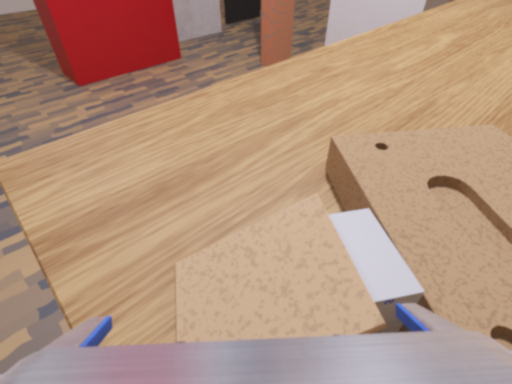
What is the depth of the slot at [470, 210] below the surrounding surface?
Approximately 0.9 cm.
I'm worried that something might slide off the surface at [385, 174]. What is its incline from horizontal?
Approximately 0 degrees.
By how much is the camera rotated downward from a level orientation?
Approximately 42 degrees.
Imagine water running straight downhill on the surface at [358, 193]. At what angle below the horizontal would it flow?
Approximately 90 degrees.
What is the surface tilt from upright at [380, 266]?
Approximately 90 degrees.
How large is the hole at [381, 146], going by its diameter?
Approximately 1.2 cm.
